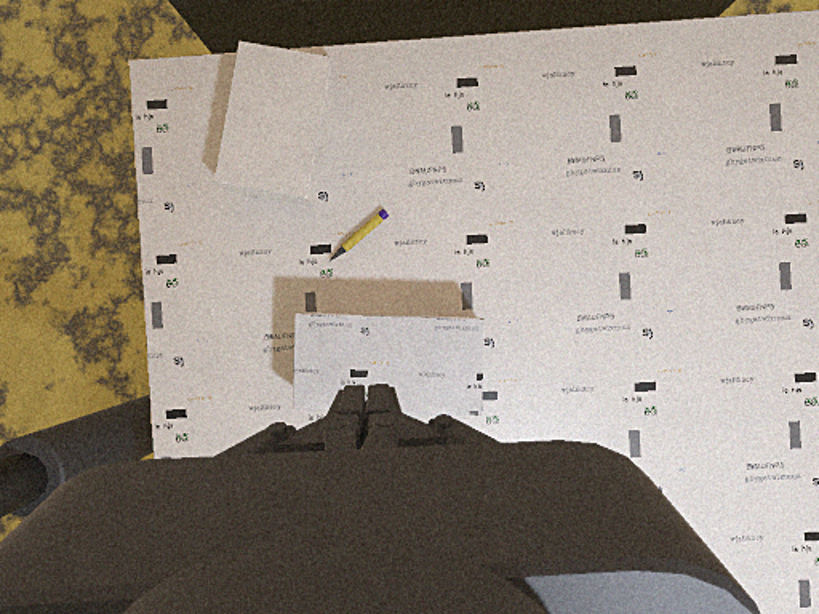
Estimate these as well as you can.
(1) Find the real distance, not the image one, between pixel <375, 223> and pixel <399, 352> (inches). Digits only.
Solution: 6.0
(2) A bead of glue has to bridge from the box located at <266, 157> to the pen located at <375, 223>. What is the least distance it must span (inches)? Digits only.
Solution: 2.1
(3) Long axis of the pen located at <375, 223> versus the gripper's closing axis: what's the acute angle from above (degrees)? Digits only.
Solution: 38
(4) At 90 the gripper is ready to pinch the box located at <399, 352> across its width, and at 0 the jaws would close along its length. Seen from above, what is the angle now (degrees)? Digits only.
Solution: 4
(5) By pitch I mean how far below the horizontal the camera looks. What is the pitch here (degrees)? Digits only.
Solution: 89
